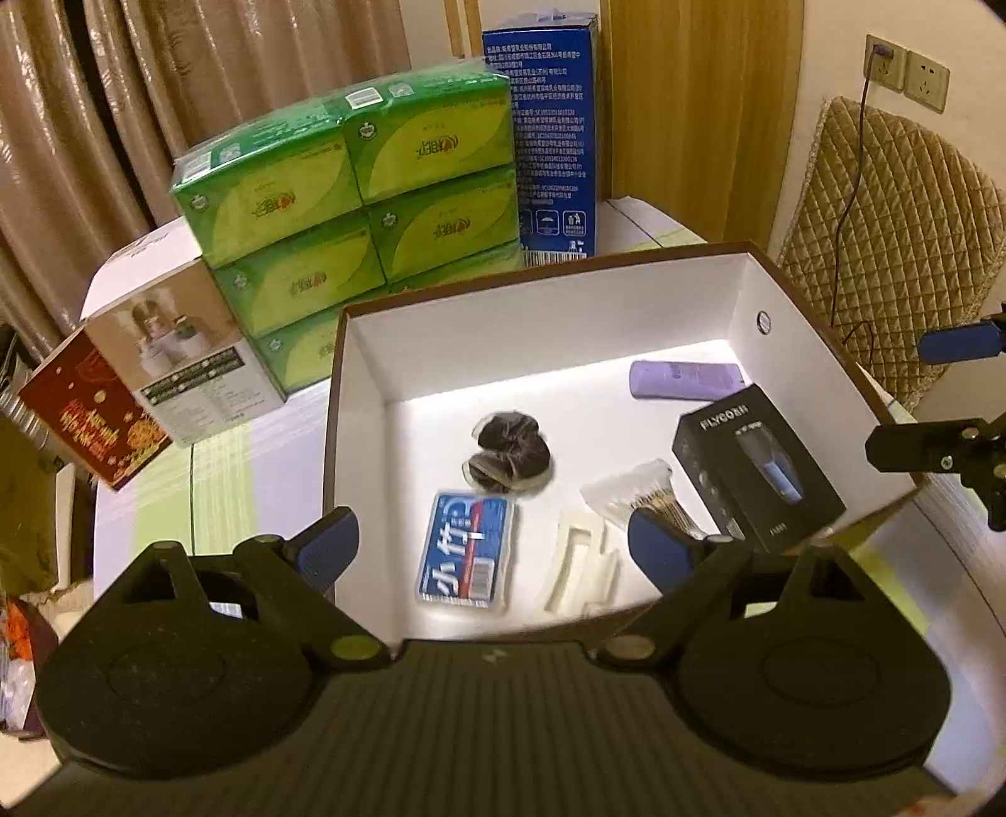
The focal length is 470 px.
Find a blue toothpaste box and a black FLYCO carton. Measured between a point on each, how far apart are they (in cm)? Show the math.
Blue toothpaste box: at (463, 569), depth ≈ 28.1 cm
Black FLYCO carton: at (749, 466), depth ≈ 28.7 cm
Offset across the image ≈ 20.3 cm
Depth offset = 28.7 − 28.1 = 0.6 cm
Straight-line distance = √(offset across the image² + depth offset²) = √(20.3² + 0.6²) = 20.3 cm
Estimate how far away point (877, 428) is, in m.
0.13
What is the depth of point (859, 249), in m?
0.62
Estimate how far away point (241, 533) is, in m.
0.34
